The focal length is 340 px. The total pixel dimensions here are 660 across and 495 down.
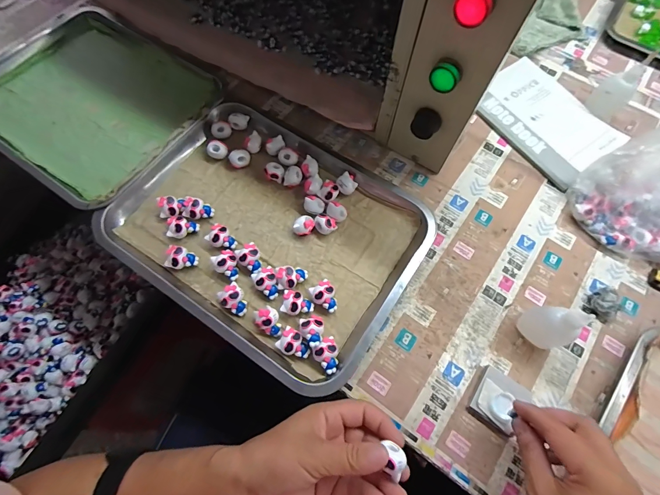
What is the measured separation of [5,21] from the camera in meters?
0.561

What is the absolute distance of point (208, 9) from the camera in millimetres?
544

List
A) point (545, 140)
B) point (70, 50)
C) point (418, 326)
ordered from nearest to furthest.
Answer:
point (418, 326) < point (545, 140) < point (70, 50)

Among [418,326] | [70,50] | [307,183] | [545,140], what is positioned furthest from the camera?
[70,50]

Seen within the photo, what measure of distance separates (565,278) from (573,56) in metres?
0.377

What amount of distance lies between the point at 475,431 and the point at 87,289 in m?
0.597

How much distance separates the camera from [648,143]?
396mm

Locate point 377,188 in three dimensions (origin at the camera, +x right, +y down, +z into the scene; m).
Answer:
(0.061, -0.076, 0.442)

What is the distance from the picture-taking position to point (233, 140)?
1.527ft

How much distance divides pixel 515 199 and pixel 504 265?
9.6 cm

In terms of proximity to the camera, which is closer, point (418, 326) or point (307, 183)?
point (418, 326)

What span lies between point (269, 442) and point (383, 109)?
373 millimetres

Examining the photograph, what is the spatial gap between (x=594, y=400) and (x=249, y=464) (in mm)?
355

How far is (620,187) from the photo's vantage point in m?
0.416

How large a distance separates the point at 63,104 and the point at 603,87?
75.5 centimetres

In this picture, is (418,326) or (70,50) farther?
(70,50)

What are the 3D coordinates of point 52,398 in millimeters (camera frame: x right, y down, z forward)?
(-421, 228, 518)

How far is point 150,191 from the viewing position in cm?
42.2

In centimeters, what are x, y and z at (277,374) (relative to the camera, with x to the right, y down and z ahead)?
(-5.2, 12.5, 33.9)

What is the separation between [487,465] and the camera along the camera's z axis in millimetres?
336

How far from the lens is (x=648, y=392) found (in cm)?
35.7

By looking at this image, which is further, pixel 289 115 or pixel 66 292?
pixel 66 292

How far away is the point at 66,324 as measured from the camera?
0.551 m
